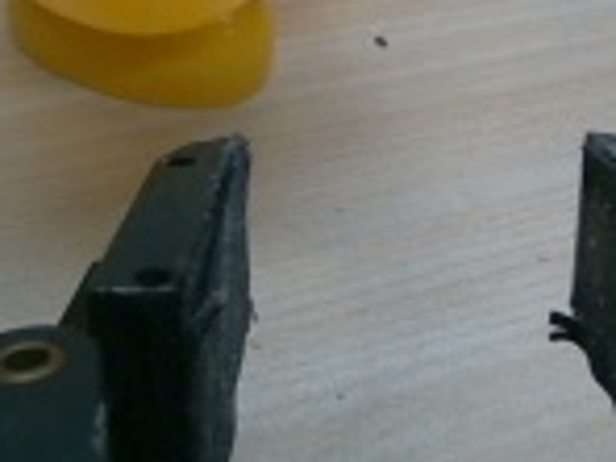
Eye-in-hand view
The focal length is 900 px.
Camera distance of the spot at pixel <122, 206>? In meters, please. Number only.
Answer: 0.154
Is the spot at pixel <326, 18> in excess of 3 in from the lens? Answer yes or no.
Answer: yes
